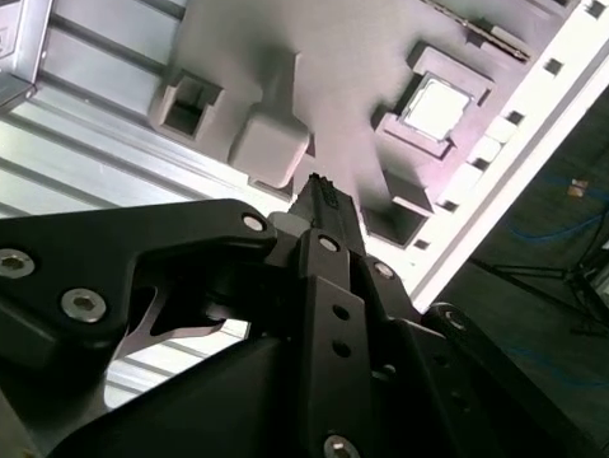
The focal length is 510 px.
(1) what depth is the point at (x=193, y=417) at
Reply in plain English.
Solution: It's 68 mm away.
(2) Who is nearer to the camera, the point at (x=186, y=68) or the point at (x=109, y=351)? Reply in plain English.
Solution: The point at (x=109, y=351) is nearer.
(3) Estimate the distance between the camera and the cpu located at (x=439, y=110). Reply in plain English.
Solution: Depth: 341 mm.
